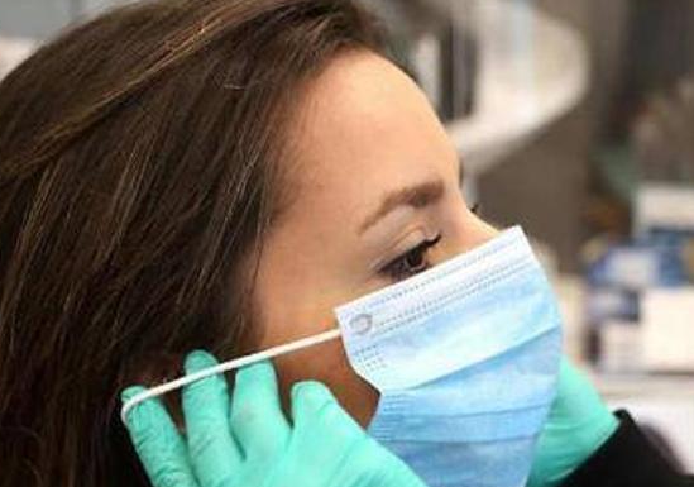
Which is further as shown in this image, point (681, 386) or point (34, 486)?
point (681, 386)

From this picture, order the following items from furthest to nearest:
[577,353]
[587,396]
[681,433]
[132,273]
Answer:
[577,353] > [681,433] > [587,396] > [132,273]

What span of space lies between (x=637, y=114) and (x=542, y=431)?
4.10 ft

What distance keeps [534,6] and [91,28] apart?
4.75 feet

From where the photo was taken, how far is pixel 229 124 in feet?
3.22

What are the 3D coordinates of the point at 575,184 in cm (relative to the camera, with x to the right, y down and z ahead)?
(35, -9, 235)

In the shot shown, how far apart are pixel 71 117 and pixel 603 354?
4.39 ft

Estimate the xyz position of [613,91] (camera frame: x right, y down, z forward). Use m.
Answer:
(0.42, -0.24, 2.38)

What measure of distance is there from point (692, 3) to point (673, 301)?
1.62 ft

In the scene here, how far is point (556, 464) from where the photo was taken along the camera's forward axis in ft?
4.02

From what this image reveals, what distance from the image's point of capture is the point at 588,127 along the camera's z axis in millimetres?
2379

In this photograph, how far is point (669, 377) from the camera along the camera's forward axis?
209 cm

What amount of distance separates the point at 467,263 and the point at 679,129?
1.34 m

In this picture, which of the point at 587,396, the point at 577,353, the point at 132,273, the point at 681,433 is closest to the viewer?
the point at 132,273

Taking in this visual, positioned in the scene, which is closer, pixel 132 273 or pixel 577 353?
pixel 132 273

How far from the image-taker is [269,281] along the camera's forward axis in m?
0.99

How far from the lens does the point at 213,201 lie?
0.97 meters

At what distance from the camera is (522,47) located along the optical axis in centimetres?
238

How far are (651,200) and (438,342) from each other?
129 centimetres

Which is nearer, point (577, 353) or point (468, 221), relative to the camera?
point (468, 221)

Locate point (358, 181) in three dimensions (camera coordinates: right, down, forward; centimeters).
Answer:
(1, -4, 100)

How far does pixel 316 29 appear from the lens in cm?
105

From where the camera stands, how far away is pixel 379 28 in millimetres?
1138
